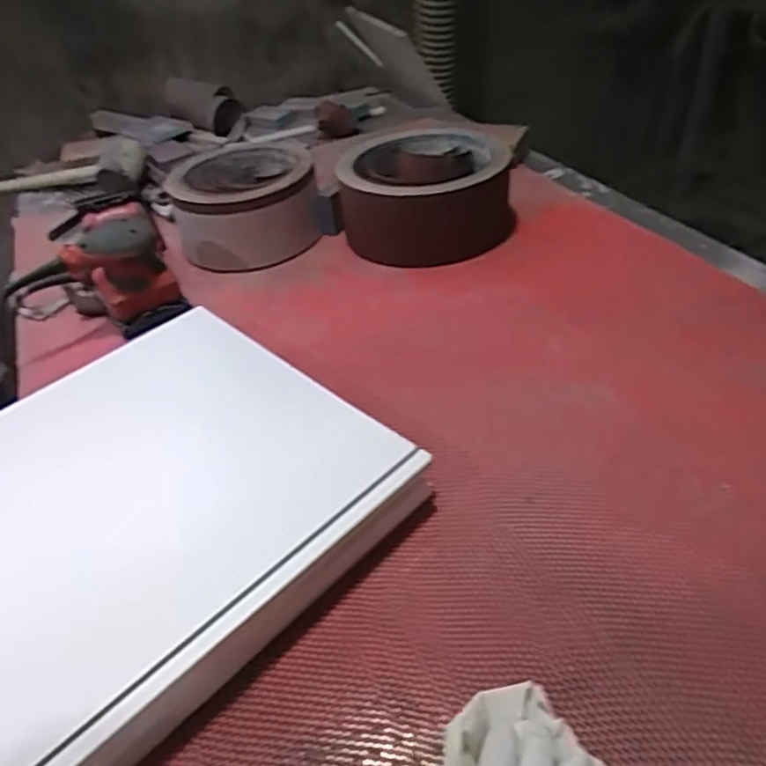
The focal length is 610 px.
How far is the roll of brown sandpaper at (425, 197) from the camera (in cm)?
101.4
